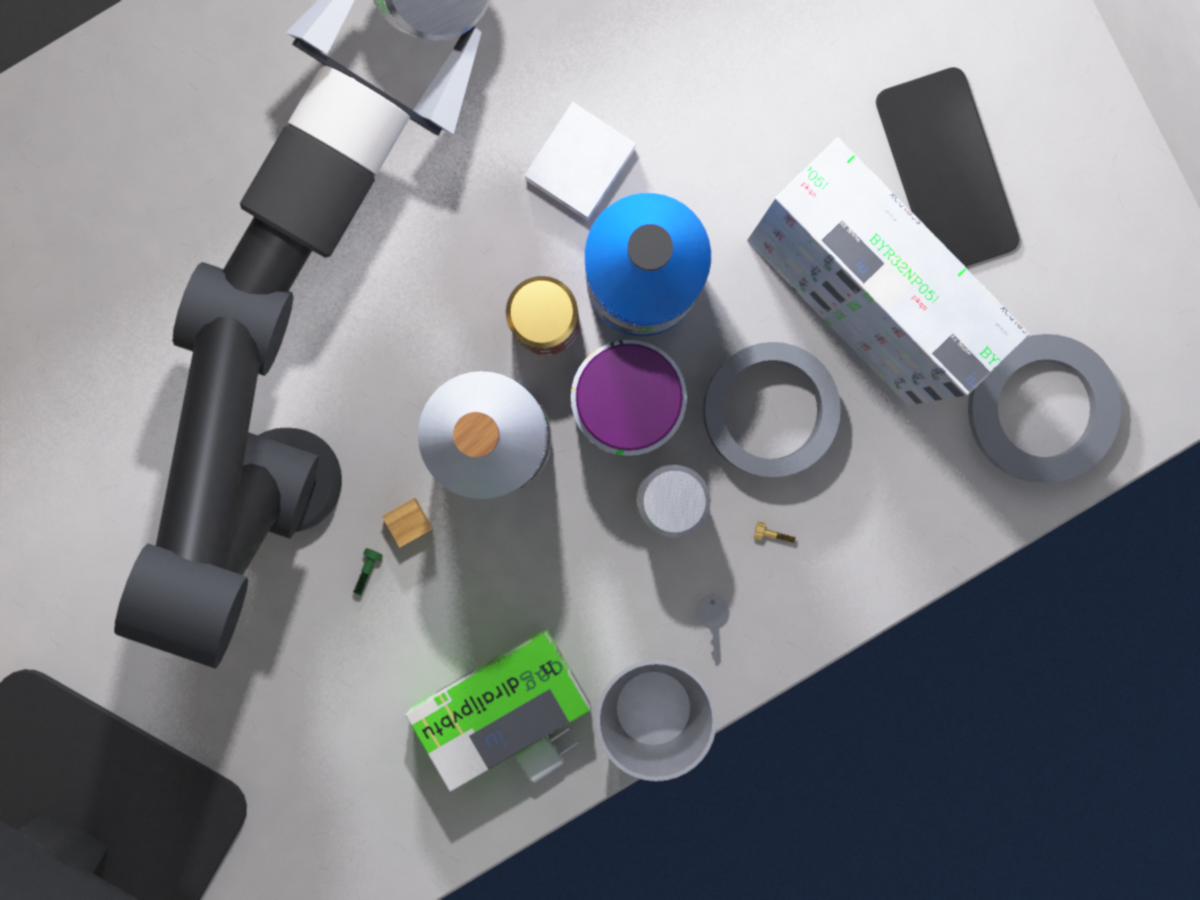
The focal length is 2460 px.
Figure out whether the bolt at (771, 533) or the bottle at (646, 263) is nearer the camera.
bottle
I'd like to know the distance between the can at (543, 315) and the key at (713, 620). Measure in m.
0.30
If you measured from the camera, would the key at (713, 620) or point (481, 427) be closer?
point (481, 427)
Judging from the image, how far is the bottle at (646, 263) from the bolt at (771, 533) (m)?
0.37
